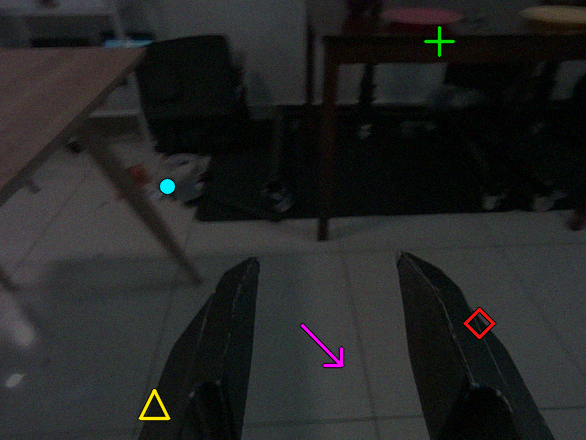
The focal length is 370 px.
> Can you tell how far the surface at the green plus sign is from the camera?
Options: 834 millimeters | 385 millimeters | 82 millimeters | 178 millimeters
834 millimeters
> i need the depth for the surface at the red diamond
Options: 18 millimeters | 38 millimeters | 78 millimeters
78 millimeters
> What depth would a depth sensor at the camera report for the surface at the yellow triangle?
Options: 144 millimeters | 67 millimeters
67 millimeters
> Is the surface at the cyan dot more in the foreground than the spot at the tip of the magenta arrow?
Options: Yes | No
No
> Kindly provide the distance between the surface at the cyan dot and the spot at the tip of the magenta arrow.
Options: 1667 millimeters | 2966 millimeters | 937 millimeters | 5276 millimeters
937 millimeters
